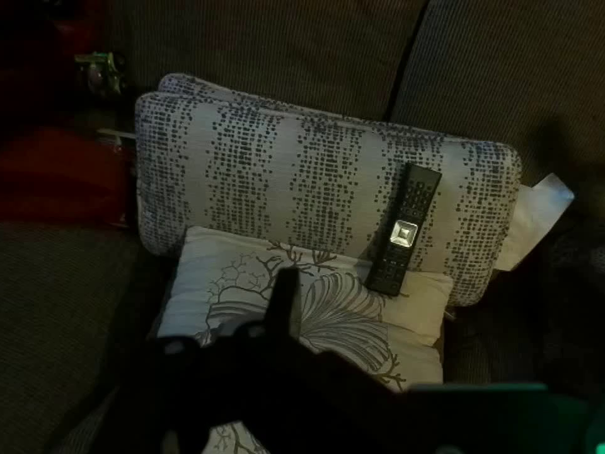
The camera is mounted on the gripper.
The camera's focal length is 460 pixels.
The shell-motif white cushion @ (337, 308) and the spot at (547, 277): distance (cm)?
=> About 38.3 cm.
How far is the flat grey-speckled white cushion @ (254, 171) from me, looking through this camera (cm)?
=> About 64.9 cm.
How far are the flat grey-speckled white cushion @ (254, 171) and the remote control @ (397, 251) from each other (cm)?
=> About 22.9 cm.
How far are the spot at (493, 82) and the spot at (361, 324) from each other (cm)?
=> About 41.3 cm.
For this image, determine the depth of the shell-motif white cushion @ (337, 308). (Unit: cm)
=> About 65.8 cm.
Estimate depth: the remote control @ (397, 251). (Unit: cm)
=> About 64.4 cm.
